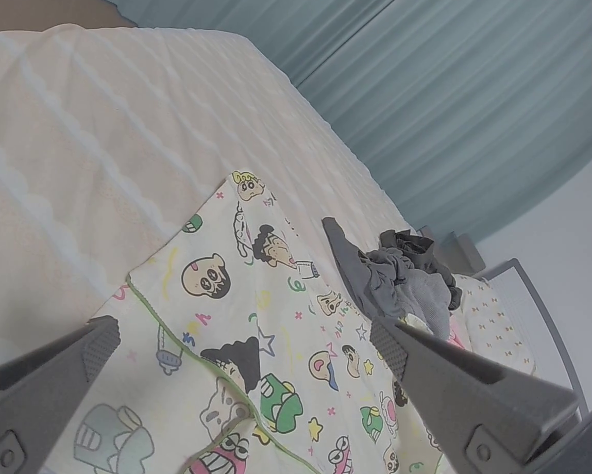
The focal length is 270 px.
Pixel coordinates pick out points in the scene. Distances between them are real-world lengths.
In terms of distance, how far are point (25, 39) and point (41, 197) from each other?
204 mm

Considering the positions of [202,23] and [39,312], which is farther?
[202,23]

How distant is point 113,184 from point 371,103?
1391 mm

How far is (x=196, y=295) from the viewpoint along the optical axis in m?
0.201

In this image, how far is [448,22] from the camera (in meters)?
0.980

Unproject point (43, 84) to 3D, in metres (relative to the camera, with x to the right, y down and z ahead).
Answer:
(-0.227, -0.133, 0.148)

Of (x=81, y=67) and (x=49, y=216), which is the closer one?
(x=49, y=216)

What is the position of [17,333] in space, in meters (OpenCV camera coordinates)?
(-0.142, 0.060, 0.092)

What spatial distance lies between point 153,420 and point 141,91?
1.094 ft

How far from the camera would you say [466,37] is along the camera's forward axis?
1019 mm

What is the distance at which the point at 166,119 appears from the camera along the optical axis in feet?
0.899

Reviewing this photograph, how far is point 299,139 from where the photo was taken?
2.043ft

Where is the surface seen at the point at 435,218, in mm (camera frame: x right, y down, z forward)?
(953, -101, 1769)

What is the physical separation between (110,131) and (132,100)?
0.237ft

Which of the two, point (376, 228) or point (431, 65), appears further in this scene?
point (431, 65)

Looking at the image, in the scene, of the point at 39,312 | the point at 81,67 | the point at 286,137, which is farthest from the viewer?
the point at 286,137

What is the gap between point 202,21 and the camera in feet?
3.370

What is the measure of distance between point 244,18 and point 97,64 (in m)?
1.177

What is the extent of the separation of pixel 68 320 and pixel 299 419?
191 mm

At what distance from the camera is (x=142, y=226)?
7.56 inches

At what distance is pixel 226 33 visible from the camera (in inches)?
28.48

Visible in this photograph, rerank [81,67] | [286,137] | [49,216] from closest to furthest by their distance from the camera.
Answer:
1. [49,216]
2. [81,67]
3. [286,137]

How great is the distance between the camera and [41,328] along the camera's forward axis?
0.105 m
